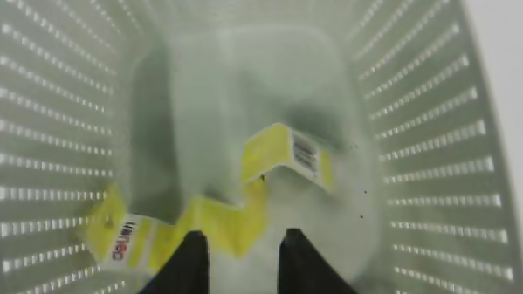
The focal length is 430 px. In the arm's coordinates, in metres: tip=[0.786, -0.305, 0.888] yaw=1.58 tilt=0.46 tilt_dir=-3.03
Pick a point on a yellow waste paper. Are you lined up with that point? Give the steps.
Yellow waste paper: pixel (218, 221)
Going straight down, the gripper lands at: (247, 211)
Gap right in the picture ~ -0.013 m
Gap up in the picture ~ -0.004 m
Picture right, in the arm's axes = (cos(yaw), sin(yaw)) = (cos(1.58), sin(1.58)) = (-0.009, 1.000)
Picture up, in the arm's axes = (-sin(yaw), cos(yaw)) = (-1.000, -0.009)
Move = gap right * picture right + gap up * picture up = -0.013 * (-0.009, 1.000) + (-0.004) * (-1.000, -0.009) = (0.004, -0.013) m
Target = tip + move = (0.786, -0.305) + (0.004, -0.013) = (0.790, -0.318) m
Distance to move = sqrt(0.004**2 + (-0.013)**2) = 0.014 m
Lined up (within 0.02 m)? 0.014 < 0.02, so yes
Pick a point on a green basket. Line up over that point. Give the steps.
Green basket: pixel (51, 135)
Going straight down, the gripper lands at: (247, 211)
Gap right in the picture ~ -0.079 m
Gap up in the picture ~ 0.036 m
Picture right, in the arm's axes = (cos(yaw), sin(yaw)) = (cos(1.58), sin(1.58)) = (-0.009, 1.000)
Picture up, in the arm's axes = (-sin(yaw), cos(yaw)) = (-1.000, -0.009)
Move = gap right * picture right + gap up * picture up = -0.079 * (-0.009, 1.000) + 0.036 * (-1.000, -0.009) = (-0.035, -0.079) m
Target = tip + move = (0.786, -0.305) + (-0.035, -0.079) = (0.751, -0.384) m
Distance to move = sqrt((-0.035)**2 + (-0.079)**2) = 0.086 m
Lined up before the move (within 0.02 m)? 0.086 >= 0.02, so no
